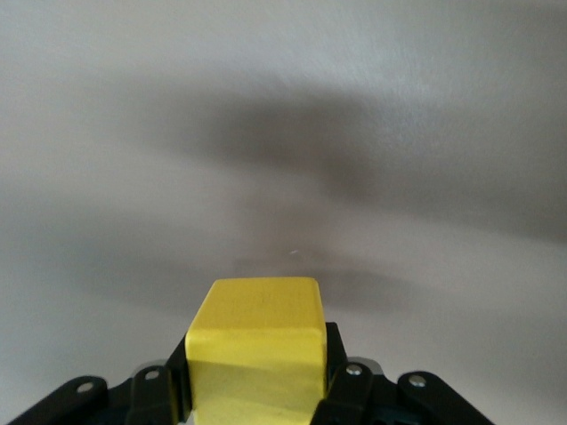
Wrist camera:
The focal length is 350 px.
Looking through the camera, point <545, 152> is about 16.5cm away.
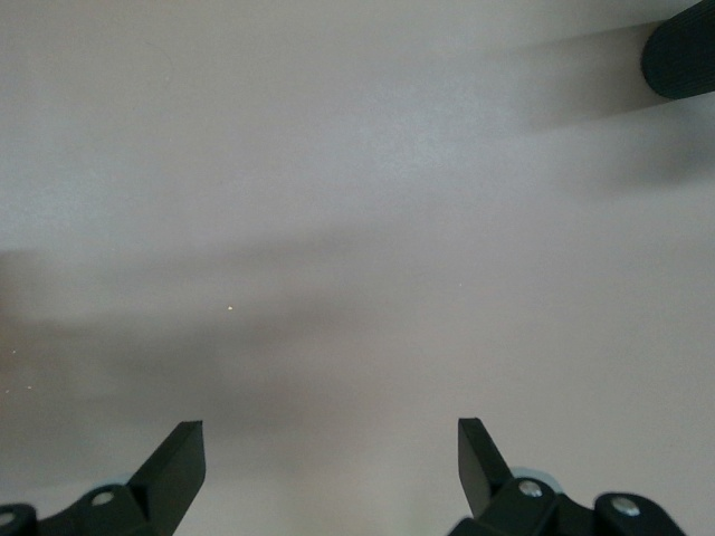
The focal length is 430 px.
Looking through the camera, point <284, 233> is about 56.9cm away.
